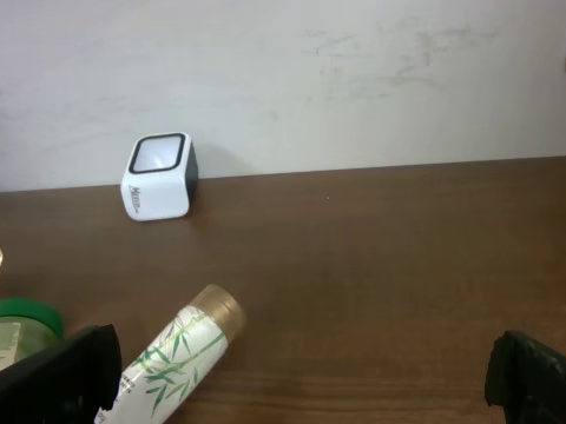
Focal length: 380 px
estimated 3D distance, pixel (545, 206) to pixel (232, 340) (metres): 0.406
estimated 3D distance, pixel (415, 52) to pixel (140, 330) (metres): 0.494
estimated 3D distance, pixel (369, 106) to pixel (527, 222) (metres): 0.271
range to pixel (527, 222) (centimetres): 43.2
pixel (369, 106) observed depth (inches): 22.6
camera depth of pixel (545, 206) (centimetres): 45.8
